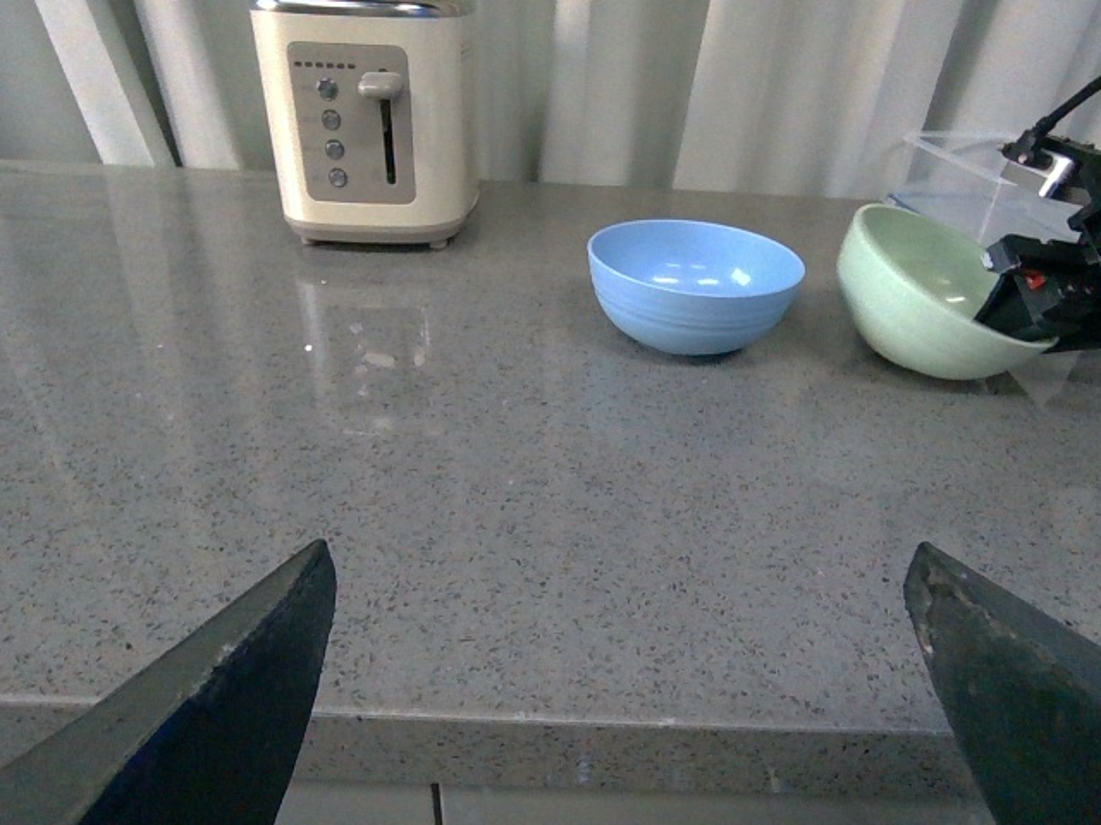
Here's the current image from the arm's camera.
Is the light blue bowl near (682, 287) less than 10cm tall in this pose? Yes
